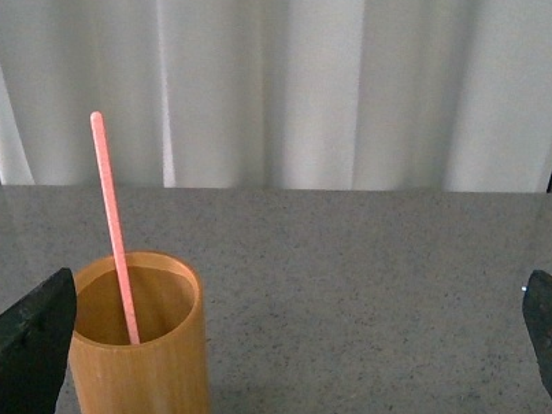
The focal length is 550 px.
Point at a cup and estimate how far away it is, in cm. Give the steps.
Position in the image: (141, 394)
Edges: (73, 372), (206, 364)
Size in the image = √((206 - 73)² + (372 - 364)²) = 133 px
Real size ≈ 7.4 cm
Distance from the camera = focal length × real size / size in the image = 550 × 7.4 / 133 = 30.6 cm
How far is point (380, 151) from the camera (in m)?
0.62
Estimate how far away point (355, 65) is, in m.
0.57
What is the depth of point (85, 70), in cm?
61.1
